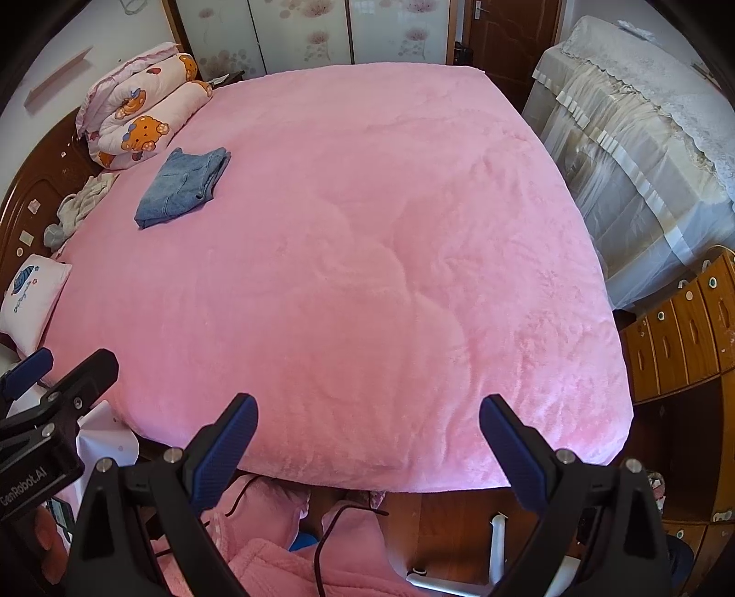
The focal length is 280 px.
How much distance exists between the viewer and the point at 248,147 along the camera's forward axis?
27.05 inches

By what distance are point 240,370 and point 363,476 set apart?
0.245m

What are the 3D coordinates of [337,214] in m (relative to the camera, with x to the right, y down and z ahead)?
(-0.059, -0.194, 0.517)

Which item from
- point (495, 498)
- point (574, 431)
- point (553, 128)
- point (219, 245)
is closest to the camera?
point (574, 431)

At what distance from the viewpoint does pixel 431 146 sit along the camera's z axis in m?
0.614

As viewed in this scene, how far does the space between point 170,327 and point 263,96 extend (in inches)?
43.17

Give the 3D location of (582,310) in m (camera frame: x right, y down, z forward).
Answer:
(0.388, -0.008, 0.402)

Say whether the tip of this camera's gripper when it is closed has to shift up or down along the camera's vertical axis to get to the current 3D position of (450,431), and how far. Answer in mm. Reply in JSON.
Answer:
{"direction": "down", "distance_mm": 124}

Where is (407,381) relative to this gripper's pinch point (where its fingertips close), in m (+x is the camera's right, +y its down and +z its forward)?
(0.054, 0.056, 0.250)

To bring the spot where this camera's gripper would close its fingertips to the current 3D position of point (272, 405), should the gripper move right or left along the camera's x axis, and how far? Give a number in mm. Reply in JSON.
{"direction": "left", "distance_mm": 140}

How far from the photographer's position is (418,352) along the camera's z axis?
39.6cm

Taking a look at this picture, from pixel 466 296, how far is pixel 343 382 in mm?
231

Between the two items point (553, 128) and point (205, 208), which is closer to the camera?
point (205, 208)

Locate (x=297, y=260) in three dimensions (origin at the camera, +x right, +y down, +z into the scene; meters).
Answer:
(-0.124, -0.096, 0.476)

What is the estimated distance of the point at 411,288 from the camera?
0.439 metres

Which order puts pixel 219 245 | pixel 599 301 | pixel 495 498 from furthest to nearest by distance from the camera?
pixel 495 498, pixel 219 245, pixel 599 301

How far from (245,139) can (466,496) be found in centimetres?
135.8

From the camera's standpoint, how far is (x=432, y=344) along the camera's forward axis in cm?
39.9

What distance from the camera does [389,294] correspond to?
0.437 meters

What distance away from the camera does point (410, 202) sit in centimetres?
52.1

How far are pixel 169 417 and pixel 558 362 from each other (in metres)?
0.662

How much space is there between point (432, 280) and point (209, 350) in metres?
0.389

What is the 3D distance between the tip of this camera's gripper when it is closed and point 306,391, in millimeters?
276

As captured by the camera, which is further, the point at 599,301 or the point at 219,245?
the point at 219,245

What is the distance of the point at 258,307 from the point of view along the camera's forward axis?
1.459ft

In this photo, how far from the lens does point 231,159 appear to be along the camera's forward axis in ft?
2.189

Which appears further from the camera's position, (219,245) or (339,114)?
(339,114)
